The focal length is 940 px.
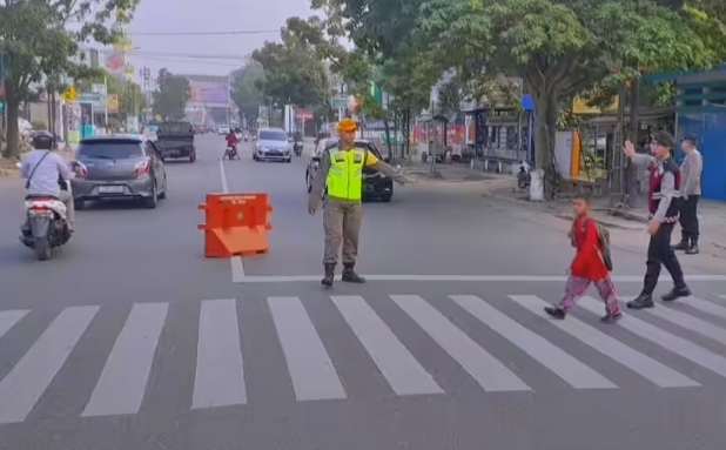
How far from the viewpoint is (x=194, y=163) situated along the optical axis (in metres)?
42.7

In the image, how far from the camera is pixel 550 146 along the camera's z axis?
79.5 ft

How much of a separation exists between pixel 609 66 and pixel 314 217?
694cm

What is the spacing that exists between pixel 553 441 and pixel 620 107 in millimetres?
18029

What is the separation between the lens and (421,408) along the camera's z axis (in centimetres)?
605

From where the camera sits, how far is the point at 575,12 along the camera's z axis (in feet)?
67.0

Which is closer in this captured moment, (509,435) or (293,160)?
(509,435)

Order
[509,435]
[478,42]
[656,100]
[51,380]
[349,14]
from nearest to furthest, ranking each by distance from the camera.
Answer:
1. [509,435]
2. [51,380]
3. [478,42]
4. [349,14]
5. [656,100]

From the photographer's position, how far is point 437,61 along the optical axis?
22406mm

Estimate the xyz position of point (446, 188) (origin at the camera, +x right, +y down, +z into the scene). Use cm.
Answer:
(263, -114, 2948)

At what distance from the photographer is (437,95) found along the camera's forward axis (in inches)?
1500

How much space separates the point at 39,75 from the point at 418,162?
60.6ft

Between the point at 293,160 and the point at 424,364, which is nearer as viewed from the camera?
the point at 424,364

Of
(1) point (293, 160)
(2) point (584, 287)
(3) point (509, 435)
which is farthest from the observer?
(1) point (293, 160)

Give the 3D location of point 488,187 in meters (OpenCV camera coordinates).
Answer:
(3.98, -1.20, 29.92)

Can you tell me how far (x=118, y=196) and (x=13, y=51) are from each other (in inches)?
611

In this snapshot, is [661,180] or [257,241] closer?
[661,180]

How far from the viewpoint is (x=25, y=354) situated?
296 inches

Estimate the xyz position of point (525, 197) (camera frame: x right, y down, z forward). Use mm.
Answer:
(4291, -713, 24812)

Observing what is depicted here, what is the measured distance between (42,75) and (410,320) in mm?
32856

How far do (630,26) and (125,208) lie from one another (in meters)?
11.5

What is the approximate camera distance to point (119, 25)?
38062 millimetres

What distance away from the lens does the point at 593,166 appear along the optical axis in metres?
31.2
